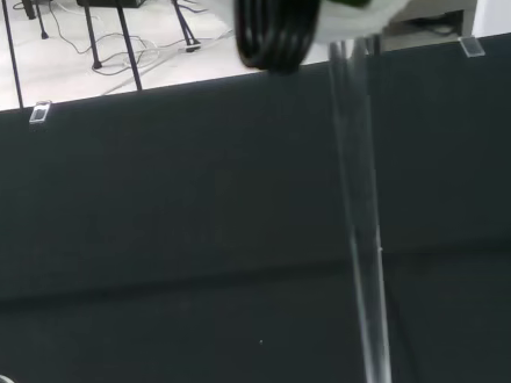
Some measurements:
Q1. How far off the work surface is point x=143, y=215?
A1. 0.0 centimetres

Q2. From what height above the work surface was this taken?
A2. 40.4 centimetres

